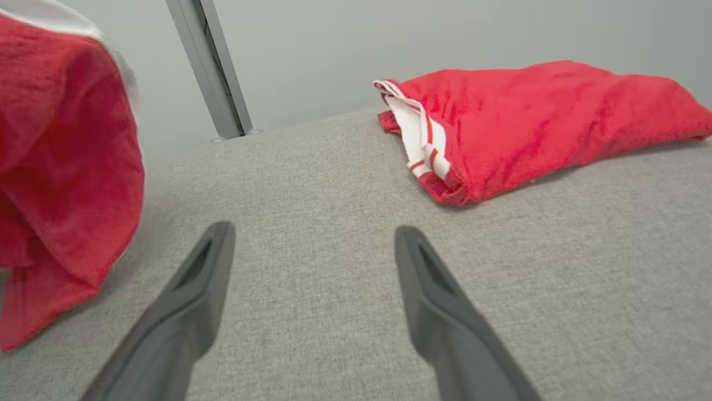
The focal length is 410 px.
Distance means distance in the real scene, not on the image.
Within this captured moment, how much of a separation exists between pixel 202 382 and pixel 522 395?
0.532 feet

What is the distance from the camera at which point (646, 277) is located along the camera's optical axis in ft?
0.67

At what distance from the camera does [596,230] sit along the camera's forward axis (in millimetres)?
234

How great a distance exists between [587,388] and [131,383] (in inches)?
6.78

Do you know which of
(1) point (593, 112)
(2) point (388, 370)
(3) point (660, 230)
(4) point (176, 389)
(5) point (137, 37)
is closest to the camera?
(4) point (176, 389)

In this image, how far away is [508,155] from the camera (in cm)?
26.7

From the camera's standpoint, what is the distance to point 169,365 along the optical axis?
0.211 feet

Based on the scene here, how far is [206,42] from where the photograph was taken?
63.1 centimetres

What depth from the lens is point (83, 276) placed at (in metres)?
0.21

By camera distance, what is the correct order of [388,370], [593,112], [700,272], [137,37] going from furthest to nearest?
1. [137,37]
2. [593,112]
3. [700,272]
4. [388,370]

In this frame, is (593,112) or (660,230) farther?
(593,112)

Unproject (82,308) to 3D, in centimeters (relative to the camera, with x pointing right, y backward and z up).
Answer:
(-16.4, -22.7, -6.5)

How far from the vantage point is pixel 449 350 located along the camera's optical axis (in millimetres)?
78

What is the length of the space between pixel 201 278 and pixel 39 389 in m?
0.19

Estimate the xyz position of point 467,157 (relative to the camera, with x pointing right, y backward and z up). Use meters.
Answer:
(0.071, -0.270, 0.028)

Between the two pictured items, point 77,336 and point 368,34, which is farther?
point 368,34

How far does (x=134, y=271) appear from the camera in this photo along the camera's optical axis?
0.25m

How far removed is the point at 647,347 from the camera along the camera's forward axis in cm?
17.7

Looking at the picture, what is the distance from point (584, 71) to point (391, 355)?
0.992 ft

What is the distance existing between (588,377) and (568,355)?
1.1cm

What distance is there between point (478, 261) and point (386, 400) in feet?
0.30

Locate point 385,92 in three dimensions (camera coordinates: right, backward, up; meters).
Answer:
(0.025, -0.368, 0.096)

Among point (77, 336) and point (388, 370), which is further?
point (77, 336)
